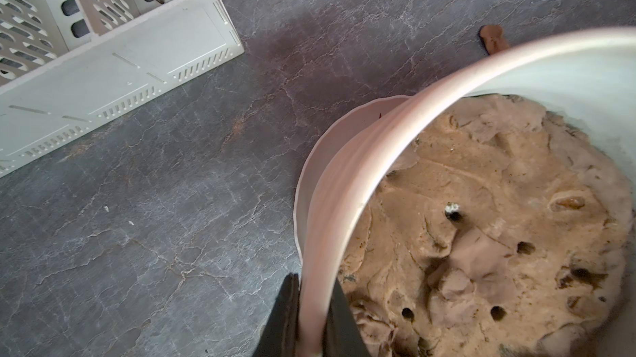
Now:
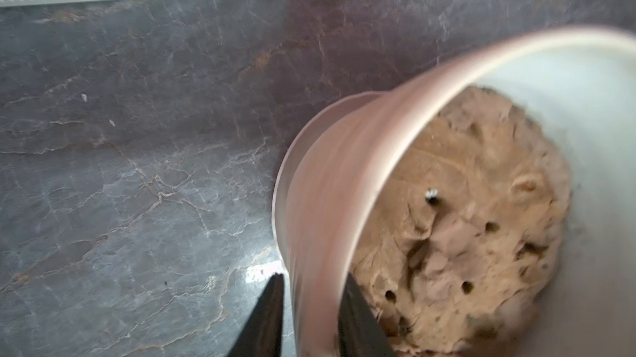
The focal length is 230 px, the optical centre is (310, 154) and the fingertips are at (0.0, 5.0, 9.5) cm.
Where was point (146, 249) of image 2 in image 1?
[183, 324]
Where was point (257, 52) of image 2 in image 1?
[232, 120]
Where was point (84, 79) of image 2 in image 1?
[103, 194]
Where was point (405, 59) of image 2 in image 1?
[376, 73]
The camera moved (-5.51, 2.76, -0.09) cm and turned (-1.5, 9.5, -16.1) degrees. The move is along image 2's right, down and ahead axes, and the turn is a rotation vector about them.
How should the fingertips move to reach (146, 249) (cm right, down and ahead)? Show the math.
Same point in image 1: (183, 324)
Lens distortion: small
Without the rotation = (183, 324) rotated by (1.5, -9.5, 16.1) degrees = (82, 285)
Parallax in x = 82 - 146 = -64 px
Pixels from centre = 82 - 310 = -228 px
Depth = (focal length * move right - pixels from centre * move ahead) / parallax = (230 * (-5.51) - (-228) * (-0.09)) / (-64) = (-1267.3 - 20.52) / (-64) = -1287.82 / (-64) = 20.1 cm
Right of the camera ≈ -14.4 cm
Down from the camera ≈ 7.9 cm
Offset = (right, down, depth) - fingertips = (-14.4, 7.9, 20.1) - (0.0, 5.0, 9.5) = (-14.4, 2.9, 10.6) cm
Is that point where the fingertips would close? no
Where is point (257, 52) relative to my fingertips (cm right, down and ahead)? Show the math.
Same point in image 1: (232, 120)
Lens distortion: small
Without the rotation = (232, 120) rotated by (1.5, -9.5, 16.1) degrees = (201, 84)
Parallax in x = 201 - 257 = -56 px
Pixels from centre = 201 - 310 = -109 px
Depth = (focal length * move right - pixels from centre * move ahead) / parallax = (230 * (-5.51) - (-109) * (-0.09)) / (-56) = (-1267.3 - 9.81) / (-56) = -1277.11 / (-56) = 22.8 cm
Right of the camera ≈ -5.4 cm
Down from the camera ≈ -9.6 cm
Offset = (right, down, depth) - fingertips = (-5.4, -9.6, 22.8) - (0.0, 5.0, 9.5) = (-5.4, -14.6, 13.3) cm
Is that point where the fingertips would close? no
